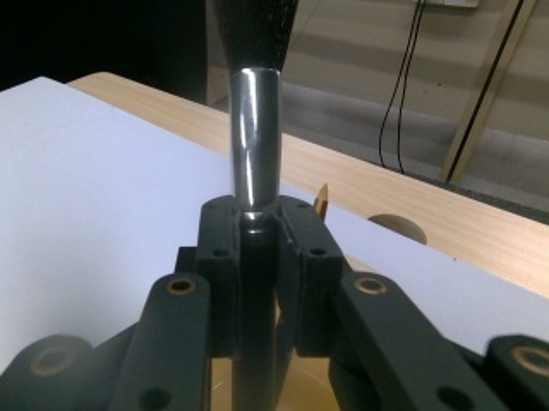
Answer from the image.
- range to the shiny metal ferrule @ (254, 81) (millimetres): 80
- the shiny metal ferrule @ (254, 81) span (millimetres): 34
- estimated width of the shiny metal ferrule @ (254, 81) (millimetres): 11
